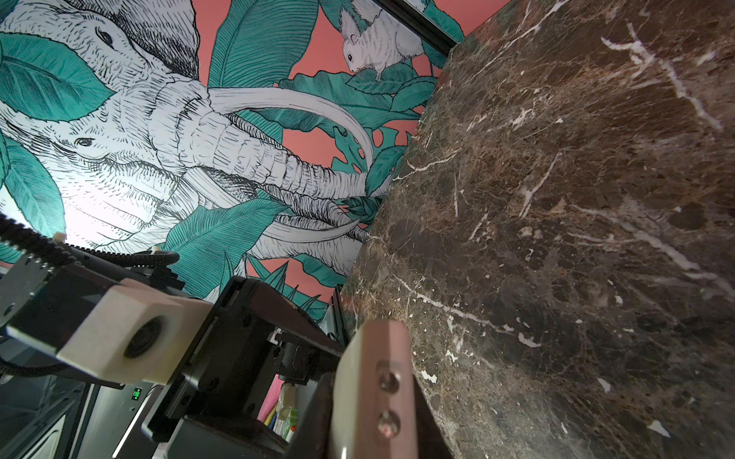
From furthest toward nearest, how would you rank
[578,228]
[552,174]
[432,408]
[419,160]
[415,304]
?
[419,160], [415,304], [432,408], [552,174], [578,228]

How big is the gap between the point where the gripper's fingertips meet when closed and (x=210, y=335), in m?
0.128

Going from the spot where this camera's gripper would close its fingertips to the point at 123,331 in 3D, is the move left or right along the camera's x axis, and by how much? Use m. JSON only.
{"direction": "left", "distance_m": 0.099}

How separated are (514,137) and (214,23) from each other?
0.715 m

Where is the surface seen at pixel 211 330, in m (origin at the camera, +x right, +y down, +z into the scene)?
(-0.103, 0.058, 0.173)

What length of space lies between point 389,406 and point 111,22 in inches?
35.67

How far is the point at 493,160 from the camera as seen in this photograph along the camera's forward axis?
0.356 meters

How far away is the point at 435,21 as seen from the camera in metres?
0.675

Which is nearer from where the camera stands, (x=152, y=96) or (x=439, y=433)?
(x=439, y=433)

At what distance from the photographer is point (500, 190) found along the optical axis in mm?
322

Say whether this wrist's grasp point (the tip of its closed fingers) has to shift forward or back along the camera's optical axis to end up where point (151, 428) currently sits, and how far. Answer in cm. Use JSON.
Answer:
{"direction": "forward", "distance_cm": 5.7}

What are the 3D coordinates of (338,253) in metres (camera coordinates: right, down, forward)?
(-0.083, 0.047, 0.818)

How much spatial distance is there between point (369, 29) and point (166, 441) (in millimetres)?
838

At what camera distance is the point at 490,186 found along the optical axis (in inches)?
13.47

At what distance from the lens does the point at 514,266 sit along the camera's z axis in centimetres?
26.5

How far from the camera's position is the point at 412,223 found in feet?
1.677

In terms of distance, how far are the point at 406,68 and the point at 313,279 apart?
0.646 meters

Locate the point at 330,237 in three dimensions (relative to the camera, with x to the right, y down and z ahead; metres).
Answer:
(-0.105, 0.001, 0.800)

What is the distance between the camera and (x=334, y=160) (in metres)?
0.745

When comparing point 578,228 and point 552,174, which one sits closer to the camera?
point 578,228

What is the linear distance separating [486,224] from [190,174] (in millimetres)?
721

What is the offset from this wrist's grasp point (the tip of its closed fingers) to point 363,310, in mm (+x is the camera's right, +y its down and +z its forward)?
(-2, 102, 481)

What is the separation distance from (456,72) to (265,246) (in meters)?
0.657

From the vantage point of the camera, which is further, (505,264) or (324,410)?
(505,264)

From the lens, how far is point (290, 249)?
78.2 cm

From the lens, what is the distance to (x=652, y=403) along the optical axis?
0.148 m

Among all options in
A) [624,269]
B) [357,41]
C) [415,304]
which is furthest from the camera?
[357,41]
